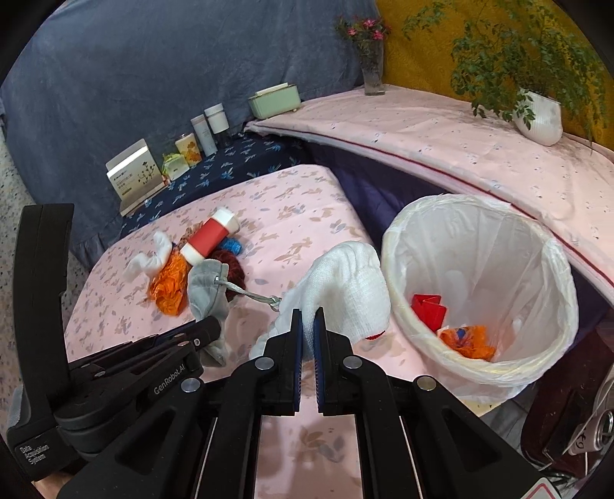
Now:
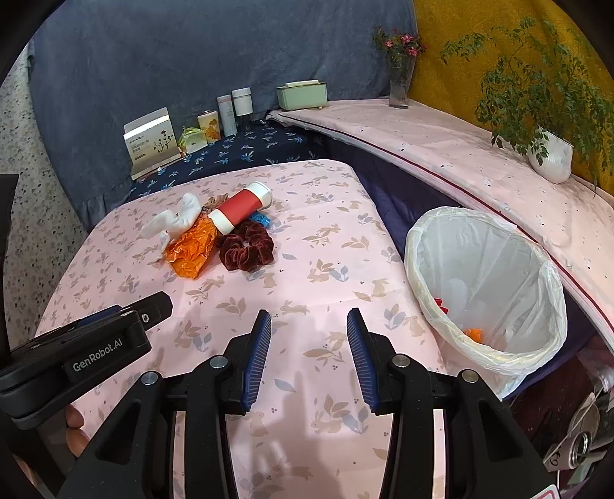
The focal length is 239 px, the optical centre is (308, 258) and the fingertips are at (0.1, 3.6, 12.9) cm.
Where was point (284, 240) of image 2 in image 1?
[257, 263]
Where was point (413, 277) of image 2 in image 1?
[390, 288]
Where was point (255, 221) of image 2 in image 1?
[225, 249]
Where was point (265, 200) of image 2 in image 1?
[231, 227]
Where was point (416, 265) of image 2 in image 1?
[393, 272]
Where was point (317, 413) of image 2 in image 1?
[293, 443]
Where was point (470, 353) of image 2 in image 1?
[459, 371]
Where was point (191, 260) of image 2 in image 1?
[170, 297]
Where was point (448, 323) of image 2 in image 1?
[429, 339]
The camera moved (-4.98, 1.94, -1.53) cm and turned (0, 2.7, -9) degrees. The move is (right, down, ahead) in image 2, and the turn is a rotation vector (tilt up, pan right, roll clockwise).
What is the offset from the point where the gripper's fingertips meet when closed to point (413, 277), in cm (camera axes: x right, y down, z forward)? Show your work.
Match in image 1: (390, 288)
Lens distortion: too large to triangulate
Depth by eye ≈ 23.0 cm
Right of the camera ≈ 10.9 cm
Down from the camera ≈ 2.0 cm
Offset = (right, down, depth) - fingertips = (10.9, 2.0, 23.0) - (0.1, 3.6, 12.9) = (10.8, -1.6, 10.1) cm
If I closed now, would that point be between the fingertips? no
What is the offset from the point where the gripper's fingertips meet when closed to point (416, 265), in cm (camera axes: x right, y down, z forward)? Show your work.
Match in image 1: (393, 272)
Lens distortion: too large to triangulate
Depth by eye ≈ 23.9 cm
Right of the camera ≈ 11.6 cm
Down from the camera ≈ 0.7 cm
Offset = (right, down, depth) - fingertips = (11.6, 0.7, 23.9) - (0.1, 3.6, 12.9) = (11.5, -2.9, 11.0) cm
If I closed now, would that point be between the fingertips? no
